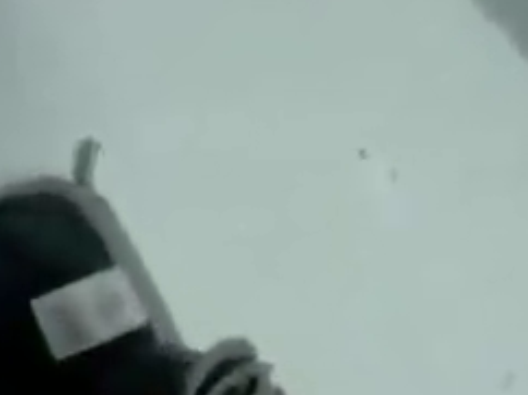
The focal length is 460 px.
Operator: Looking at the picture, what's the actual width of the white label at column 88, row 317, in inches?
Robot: 1.3in
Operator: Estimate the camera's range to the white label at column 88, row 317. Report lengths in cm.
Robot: 20.2cm
